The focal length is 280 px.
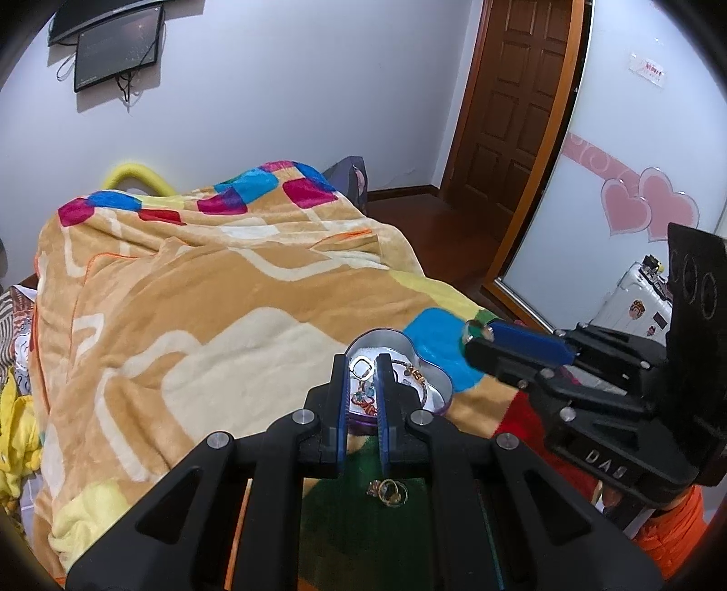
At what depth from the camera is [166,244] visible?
0.34 m

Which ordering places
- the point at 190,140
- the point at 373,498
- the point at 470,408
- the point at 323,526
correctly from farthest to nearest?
1. the point at 190,140
2. the point at 470,408
3. the point at 373,498
4. the point at 323,526

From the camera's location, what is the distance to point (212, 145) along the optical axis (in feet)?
3.37

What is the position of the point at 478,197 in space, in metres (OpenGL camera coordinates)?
(0.826, 0.687, -1.819)

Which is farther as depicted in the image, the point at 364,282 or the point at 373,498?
the point at 364,282

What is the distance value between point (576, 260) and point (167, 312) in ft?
4.10

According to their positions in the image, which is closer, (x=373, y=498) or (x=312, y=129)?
(x=373, y=498)

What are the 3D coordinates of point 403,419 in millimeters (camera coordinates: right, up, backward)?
(12, -40, -82)

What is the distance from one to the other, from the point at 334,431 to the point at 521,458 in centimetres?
5.6

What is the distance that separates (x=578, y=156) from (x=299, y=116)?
4.203 feet

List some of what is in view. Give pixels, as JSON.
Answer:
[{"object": "small ring", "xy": [362, 366]}]

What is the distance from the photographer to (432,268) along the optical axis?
1.41 meters

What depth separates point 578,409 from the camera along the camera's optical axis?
0.08 m

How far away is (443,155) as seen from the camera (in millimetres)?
1930

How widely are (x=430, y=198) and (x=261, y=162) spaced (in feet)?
4.55

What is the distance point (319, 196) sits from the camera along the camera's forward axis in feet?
2.13

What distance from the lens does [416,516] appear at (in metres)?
0.15

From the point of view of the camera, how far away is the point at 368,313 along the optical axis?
1.009 ft
